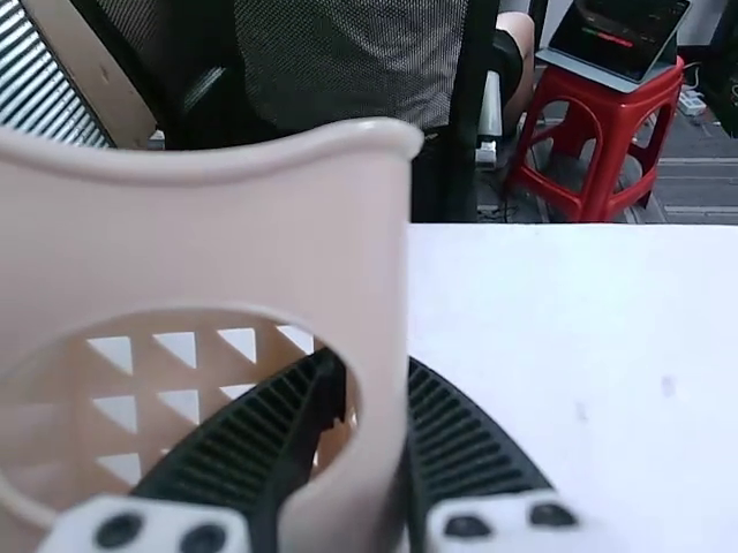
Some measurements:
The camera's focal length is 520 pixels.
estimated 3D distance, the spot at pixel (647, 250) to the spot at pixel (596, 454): 7.5 in
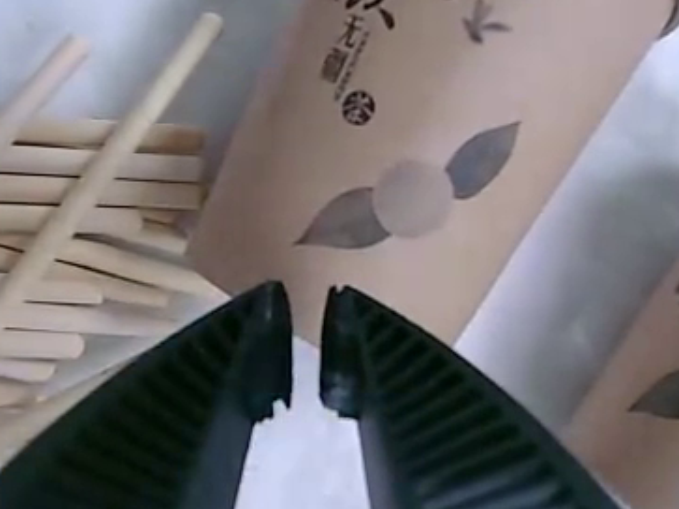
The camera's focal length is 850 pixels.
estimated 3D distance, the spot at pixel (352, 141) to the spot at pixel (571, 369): 4.4 in
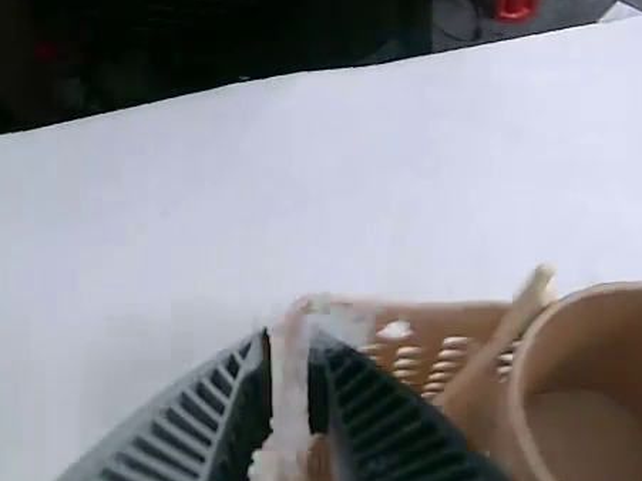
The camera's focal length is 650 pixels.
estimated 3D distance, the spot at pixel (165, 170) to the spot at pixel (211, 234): 1.9 in
